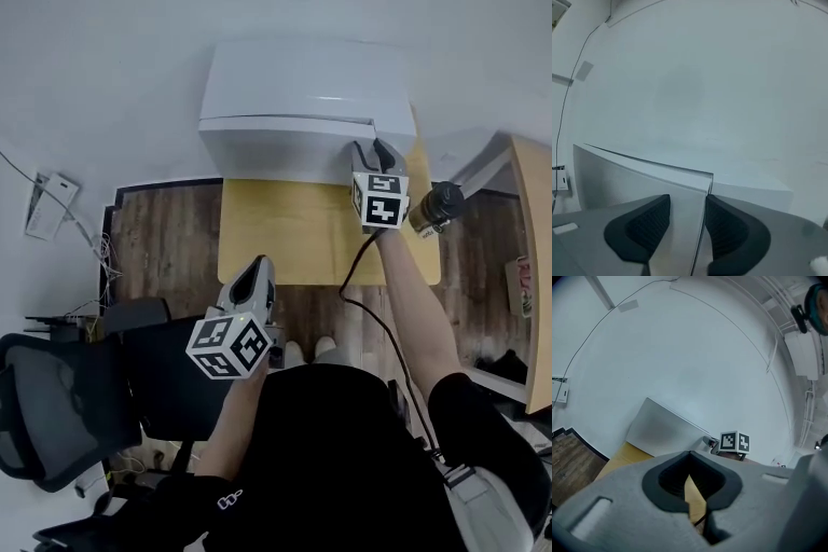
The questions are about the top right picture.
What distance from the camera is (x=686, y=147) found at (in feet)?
1.438

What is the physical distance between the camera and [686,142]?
0.440 meters

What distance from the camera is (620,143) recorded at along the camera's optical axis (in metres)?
0.542

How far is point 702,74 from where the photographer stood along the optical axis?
0.427 metres

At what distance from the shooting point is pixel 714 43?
413 mm

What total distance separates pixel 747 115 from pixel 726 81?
0.161 m

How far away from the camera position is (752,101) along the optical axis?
0.372 metres

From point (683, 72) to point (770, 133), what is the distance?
17.25 inches

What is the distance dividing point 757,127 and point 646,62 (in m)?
0.627

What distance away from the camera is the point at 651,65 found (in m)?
0.502

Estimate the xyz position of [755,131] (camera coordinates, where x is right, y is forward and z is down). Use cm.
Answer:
(24.1, 36.9, -2.7)

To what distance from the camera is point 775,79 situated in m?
0.344

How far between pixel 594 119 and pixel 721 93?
0.844 metres

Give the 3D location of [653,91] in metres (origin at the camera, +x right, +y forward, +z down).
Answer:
(-0.174, 0.490, -0.225)

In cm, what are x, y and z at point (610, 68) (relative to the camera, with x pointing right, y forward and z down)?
(-57.0, 60.9, -50.8)

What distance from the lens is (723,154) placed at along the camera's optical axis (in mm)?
398

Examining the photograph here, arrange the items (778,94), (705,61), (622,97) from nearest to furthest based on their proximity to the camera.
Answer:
(778,94), (705,61), (622,97)

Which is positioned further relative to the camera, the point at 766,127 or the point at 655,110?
the point at 655,110

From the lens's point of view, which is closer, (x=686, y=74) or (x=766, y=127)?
(x=766, y=127)

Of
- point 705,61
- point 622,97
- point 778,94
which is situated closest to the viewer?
point 778,94

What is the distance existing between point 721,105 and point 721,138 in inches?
5.03

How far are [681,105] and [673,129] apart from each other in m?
0.109
